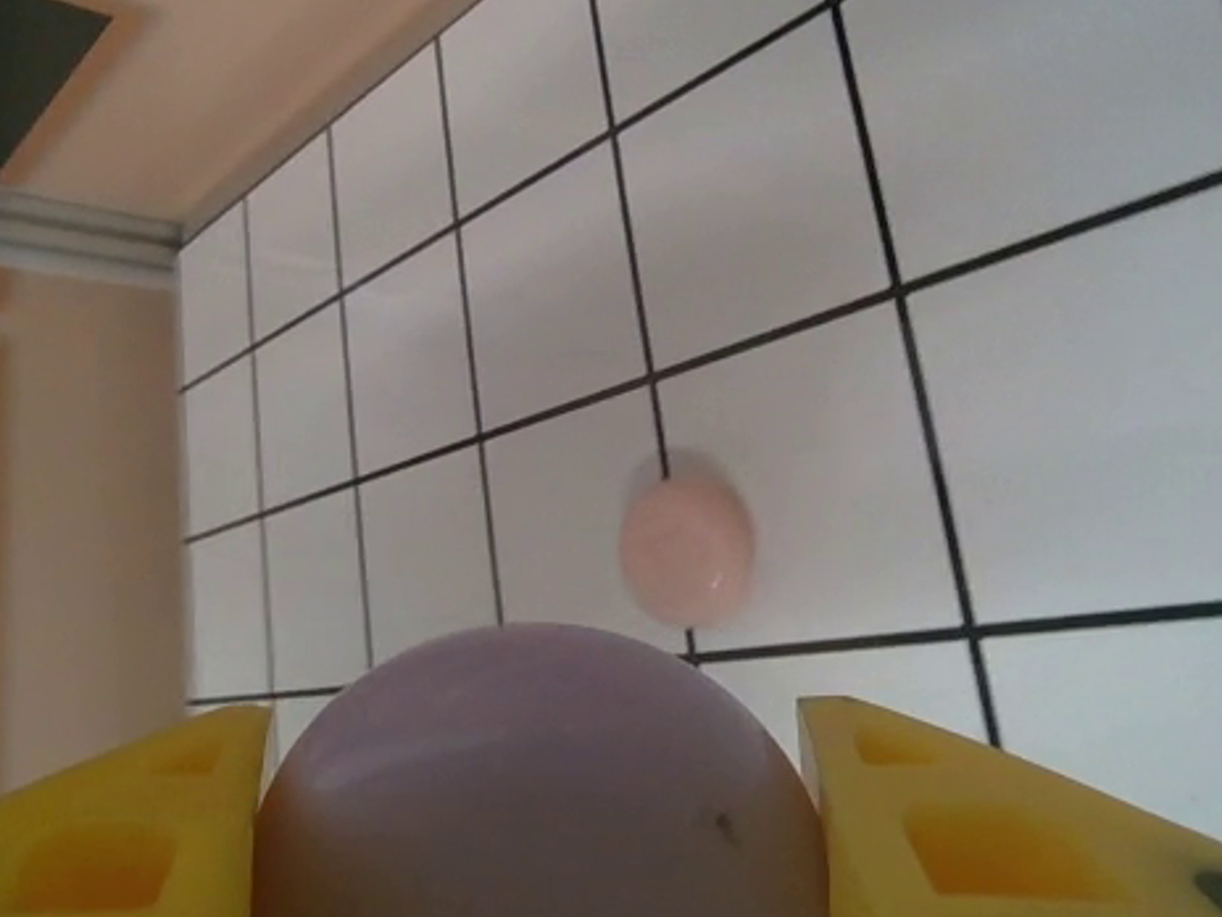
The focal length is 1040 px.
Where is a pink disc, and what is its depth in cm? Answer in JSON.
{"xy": [688, 541], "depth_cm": 34.2}
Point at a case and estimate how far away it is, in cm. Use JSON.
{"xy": [543, 818], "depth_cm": 7.5}
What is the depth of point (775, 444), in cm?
33.9
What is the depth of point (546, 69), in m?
0.439
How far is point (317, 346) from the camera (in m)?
0.565
